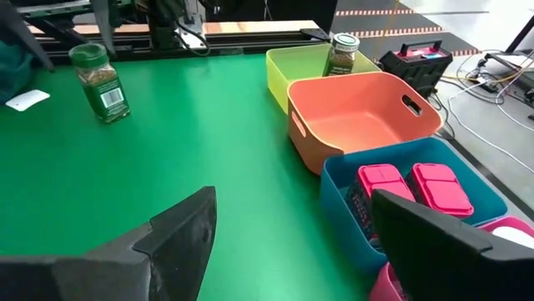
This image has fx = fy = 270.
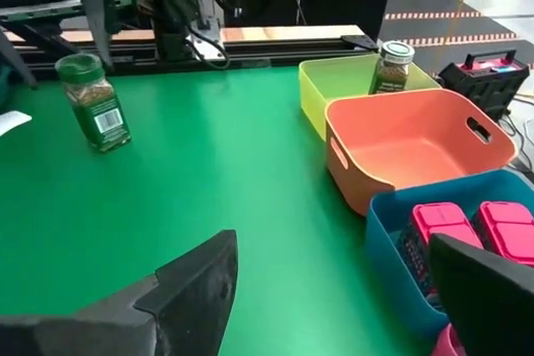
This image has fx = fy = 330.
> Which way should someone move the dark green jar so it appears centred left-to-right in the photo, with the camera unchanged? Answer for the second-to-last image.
Right
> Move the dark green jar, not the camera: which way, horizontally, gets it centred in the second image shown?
Right
